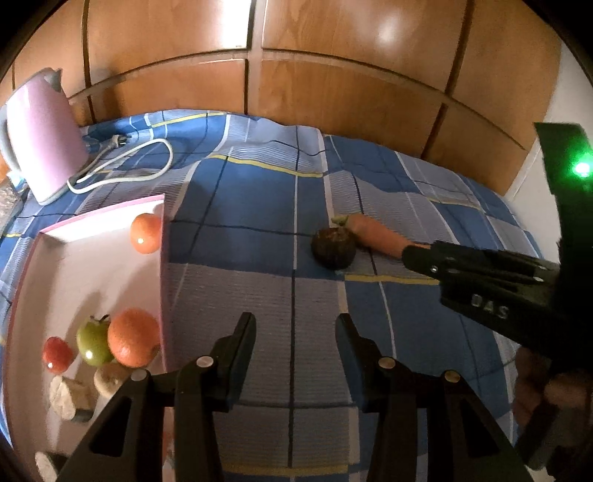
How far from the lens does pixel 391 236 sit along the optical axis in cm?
20.9

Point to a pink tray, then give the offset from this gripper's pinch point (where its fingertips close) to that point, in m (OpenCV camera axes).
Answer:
(159, 265), offset (-0.094, -0.030, 0.009)

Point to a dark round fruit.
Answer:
(334, 248)

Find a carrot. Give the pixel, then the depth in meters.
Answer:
(380, 237), 0.207 meters

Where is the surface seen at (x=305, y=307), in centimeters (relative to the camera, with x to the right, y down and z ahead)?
(0.9, 3.8, 17.3)

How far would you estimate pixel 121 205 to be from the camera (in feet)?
0.572

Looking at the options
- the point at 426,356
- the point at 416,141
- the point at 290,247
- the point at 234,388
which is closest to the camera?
the point at 234,388

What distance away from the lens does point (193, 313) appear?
0.154 m

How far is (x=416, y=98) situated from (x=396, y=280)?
383 millimetres

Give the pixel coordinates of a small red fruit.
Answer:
(56,355)

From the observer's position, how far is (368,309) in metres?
0.178

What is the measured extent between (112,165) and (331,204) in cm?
36.6

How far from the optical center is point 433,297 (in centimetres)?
19.2

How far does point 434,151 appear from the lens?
40.6 centimetres

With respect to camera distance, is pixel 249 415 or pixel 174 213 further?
pixel 174 213

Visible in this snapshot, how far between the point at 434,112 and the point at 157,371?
0.579 metres

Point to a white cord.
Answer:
[141, 163]

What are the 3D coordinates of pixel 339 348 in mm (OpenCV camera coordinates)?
(22, 44, 104)

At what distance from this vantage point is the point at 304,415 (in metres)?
0.119

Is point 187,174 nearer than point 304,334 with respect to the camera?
No

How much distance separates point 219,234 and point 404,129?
0.419 m

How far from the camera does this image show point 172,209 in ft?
0.719

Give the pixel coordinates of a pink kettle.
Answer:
[45, 137]
